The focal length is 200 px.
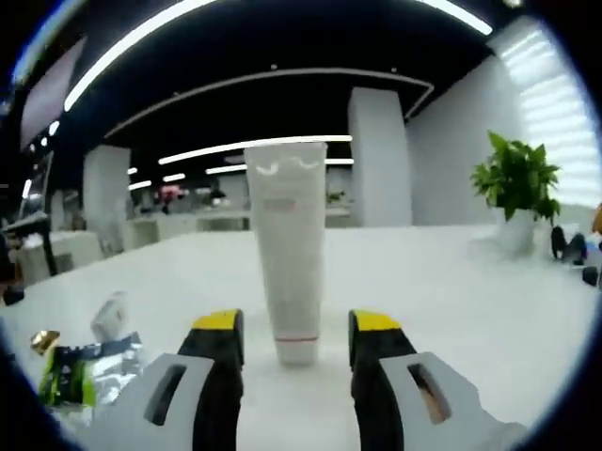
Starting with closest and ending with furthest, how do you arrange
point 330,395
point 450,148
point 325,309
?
point 330,395 → point 325,309 → point 450,148

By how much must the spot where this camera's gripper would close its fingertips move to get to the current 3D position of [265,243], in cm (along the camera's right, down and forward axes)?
(-3.5, -4.3, 1.4)

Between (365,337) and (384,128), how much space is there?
125.97 inches

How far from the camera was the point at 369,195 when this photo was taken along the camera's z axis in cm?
266.6

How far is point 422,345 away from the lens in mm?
166

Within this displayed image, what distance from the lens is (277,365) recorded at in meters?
0.165

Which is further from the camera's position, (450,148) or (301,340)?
(450,148)

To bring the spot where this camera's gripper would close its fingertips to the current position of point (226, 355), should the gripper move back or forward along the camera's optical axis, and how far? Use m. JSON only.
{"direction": "back", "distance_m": 0.065}

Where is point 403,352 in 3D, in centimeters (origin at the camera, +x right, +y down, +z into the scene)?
(4.4, 5.3, 6.3)

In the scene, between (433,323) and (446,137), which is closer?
(433,323)

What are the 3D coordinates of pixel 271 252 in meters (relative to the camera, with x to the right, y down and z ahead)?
(-0.020, 0.019, 0.142)

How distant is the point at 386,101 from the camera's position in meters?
2.505

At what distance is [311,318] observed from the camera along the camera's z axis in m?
0.150

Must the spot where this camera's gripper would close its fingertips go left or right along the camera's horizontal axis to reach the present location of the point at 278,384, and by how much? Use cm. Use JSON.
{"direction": "left", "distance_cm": 2.9}

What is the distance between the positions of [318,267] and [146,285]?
393mm

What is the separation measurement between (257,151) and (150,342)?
25.3 cm

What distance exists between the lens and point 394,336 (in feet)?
0.243

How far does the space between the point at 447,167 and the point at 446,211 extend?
2.112 ft

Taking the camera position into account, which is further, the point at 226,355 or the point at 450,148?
the point at 450,148

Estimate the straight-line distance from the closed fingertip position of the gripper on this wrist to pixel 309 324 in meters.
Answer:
0.034

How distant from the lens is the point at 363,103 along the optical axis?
8.369 feet

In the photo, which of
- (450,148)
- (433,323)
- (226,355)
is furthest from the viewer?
(450,148)

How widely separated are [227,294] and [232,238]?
1.898ft

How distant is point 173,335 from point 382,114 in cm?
335.3

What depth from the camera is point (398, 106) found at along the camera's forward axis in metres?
2.496

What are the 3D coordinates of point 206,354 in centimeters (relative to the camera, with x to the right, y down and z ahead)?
(-3.6, 5.1, 6.0)

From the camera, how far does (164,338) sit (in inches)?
7.13
